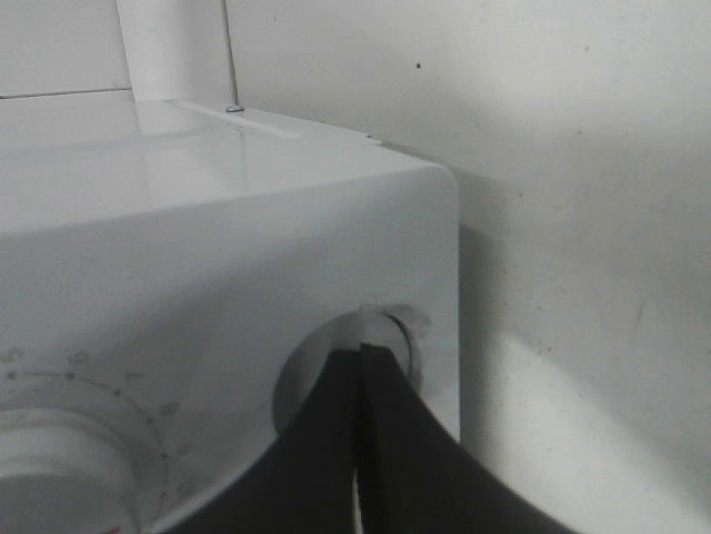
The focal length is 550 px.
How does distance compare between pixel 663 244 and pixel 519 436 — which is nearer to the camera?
pixel 663 244

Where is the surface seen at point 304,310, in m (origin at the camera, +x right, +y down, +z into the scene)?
(-0.010, 0.013, 0.112)

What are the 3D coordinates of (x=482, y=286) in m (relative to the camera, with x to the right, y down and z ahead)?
(0.034, 0.011, 0.149)

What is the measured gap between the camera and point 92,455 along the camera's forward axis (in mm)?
89

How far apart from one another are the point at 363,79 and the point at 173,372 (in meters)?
0.122

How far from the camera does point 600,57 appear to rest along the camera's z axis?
0.340 ft

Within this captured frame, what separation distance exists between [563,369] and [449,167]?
6.0 cm

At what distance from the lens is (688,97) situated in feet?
0.296

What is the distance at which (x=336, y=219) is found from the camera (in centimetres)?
11.1

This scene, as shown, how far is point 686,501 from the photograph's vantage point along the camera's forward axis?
4.10 inches

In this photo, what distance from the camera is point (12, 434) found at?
86 mm

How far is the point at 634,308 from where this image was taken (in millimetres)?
107

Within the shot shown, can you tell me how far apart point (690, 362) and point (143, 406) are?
98mm

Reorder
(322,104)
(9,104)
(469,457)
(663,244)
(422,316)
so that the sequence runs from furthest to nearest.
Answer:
(9,104), (322,104), (422,316), (663,244), (469,457)

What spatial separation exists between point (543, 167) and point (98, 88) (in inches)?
32.96

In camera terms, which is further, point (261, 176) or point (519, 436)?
point (519, 436)

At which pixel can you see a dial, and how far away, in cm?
(56, 473), 8.3 cm

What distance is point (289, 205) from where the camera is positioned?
106 mm
